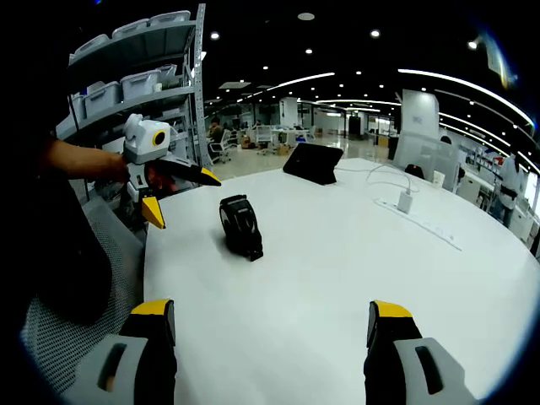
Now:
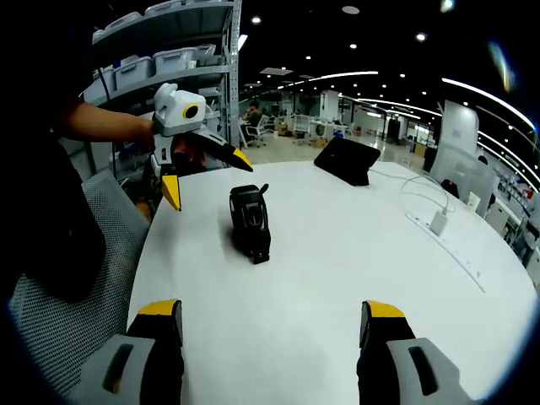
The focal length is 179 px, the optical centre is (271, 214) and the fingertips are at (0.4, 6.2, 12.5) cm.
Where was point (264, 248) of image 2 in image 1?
[258, 246]
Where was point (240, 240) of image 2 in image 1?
[234, 243]
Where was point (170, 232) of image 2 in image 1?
[167, 247]
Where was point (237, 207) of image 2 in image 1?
[230, 215]
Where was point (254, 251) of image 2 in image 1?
[250, 251]
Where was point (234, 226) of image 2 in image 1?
[226, 233]
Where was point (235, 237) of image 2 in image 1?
[229, 242]
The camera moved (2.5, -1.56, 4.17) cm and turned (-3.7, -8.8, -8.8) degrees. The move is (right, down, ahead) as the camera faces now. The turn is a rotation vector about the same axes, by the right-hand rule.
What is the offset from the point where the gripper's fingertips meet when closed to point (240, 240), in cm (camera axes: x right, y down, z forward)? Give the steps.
In image 1: (234, 243)
Lens distortion: small
Without the rotation = (234, 243) rotated by (3.7, 8.8, 8.8) degrees = (259, 227)
Parallax in x = 259 − 240 = 19 px
Pixels from centre = 259 − 271 = -12 px
Depth = (focal length × move right − pixels from centre × move ahead) / parallax = (179 × 2.5 − (-12) × 4.17) / 19 = (447.5 − (-50.04)) / 19 = 497.54 / 19 = 26.2 cm
Right of the camera ≈ -4.7 cm
Down from the camera ≈ 3.8 cm
From the fingertips = (right, down, depth) − fingertips = (-4.7, 3.8, 26.2) − (0.4, 6.2, 12.5) = (-5.1, -2.4, 13.7) cm
Between the fingers? no
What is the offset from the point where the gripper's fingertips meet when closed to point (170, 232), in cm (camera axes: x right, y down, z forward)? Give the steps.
In image 1: (167, 247)
Lens distortion: too large to triangulate
Depth by eye ≈ 30.1 cm
Right of the camera ≈ -19.2 cm
Down from the camera ≈ 3.3 cm
From the fingertips = (right, down, depth) − fingertips = (-19.2, 3.3, 30.1) − (0.4, 6.2, 12.5) = (-19.6, -2.9, 17.6) cm
Between the fingers? no
